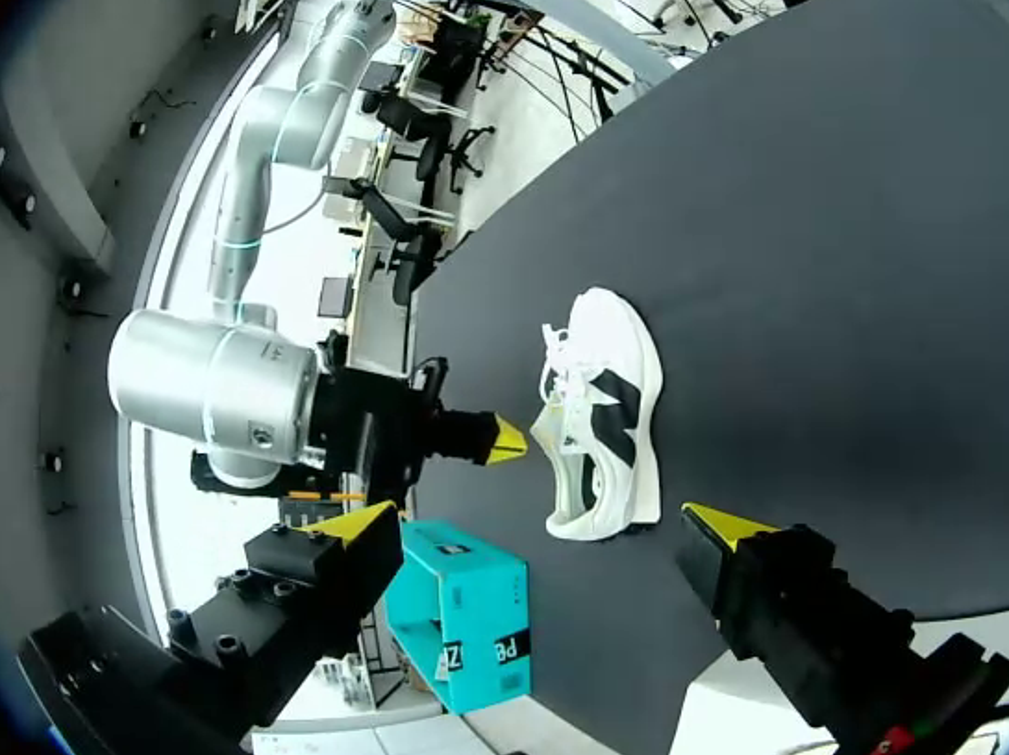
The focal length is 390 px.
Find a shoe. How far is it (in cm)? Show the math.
Position in the image: (600, 376)
Opposite edges: (541, 413), (650, 415)
Size in the image = sqrt((650 - 541)^2 + (415 - 413)^2) = 109 px
Physical size: about 12.1 cm
Distance from the camera = focal length * physical size / size in the image = 390 * 12.1 / 109 = 43.3 cm
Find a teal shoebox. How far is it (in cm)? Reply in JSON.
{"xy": [456, 602], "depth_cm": 49.8}
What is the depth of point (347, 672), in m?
2.234
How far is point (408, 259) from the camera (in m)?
2.322
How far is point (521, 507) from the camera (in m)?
0.617
